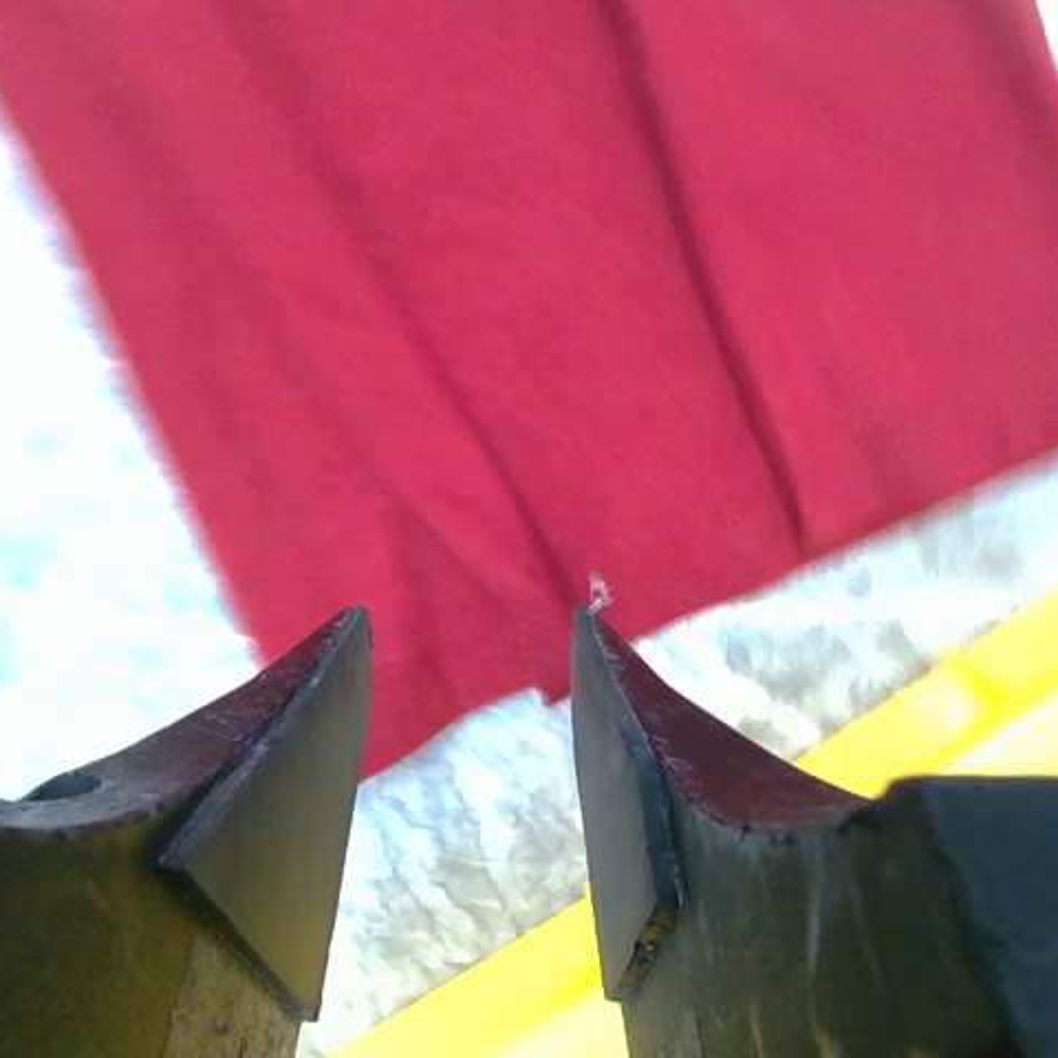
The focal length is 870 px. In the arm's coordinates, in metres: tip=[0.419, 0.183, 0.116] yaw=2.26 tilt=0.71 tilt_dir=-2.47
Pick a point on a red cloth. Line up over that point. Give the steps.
Red cloth: pixel (508, 298)
Spot straight below the gripper: (478, 531)
Error right in the image ≈ 0.008 m
Error up in the image ≈ 0.065 m
Image right, in the arm's axes = (cos(yaw), sin(yaw)) = (cos(2.26), sin(2.26)) = (-0.636, 0.772)
Image up, in the arm's axes = (-sin(yaw), cos(yaw)) = (-0.772, -0.636)
Move = error right · image right + error up · image up = 0.008 · (-0.636, 0.772) + 0.065 · (-0.772, -0.636) = (-0.055, -0.035) m
Target = tip + move = (0.419, 0.183) + (-0.055, -0.035) = (0.364, 0.148) m
Distance to move = √((-0.055)² + (-0.035)²) = 0.065 m
Lined up already (within 0.02 m)? 0.065 ≥ 0.02, so no
